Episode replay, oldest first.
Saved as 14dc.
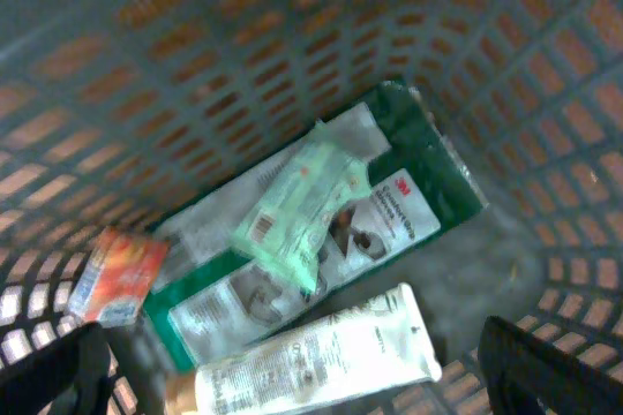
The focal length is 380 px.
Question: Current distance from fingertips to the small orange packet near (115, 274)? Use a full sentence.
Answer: Distance from the claw tips to the small orange packet near (115, 274) is estimated at 23.2 centimeters.

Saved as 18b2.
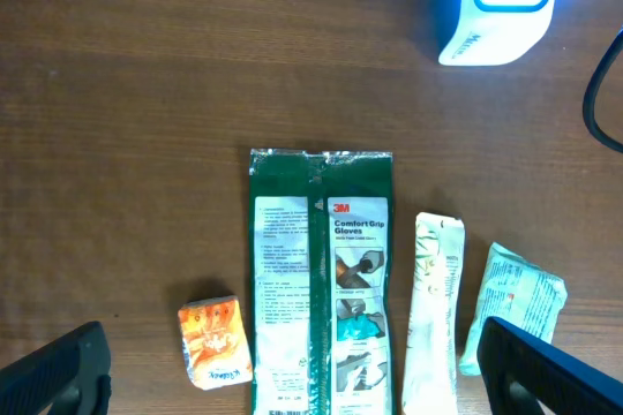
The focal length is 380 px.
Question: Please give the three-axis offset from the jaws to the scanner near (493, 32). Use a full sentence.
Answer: To touch the scanner near (493, 32), the robot must shift its gripper 18.1 centimeters to the right, 6.7 centimeters up and 30.8 centimeters forward.

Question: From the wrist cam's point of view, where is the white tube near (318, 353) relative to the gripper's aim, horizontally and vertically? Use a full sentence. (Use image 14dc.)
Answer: To line the gripper up with the white tube near (318, 353), it should move 1.8 centimeters to the right and 16.3 centimeters down.

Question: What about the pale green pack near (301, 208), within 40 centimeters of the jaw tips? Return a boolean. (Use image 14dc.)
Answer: True

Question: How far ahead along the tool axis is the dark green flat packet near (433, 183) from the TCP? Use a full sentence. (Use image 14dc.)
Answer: Along the gripper's pointing direction, the dark green flat packet near (433, 183) lies ahead of the fingertips by 23.1 centimeters.

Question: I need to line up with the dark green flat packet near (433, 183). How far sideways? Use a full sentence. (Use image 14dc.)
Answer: The arm's lateral step to align the jaws with the dark green flat packet near (433, 183) is 11.9 centimeters to the right.

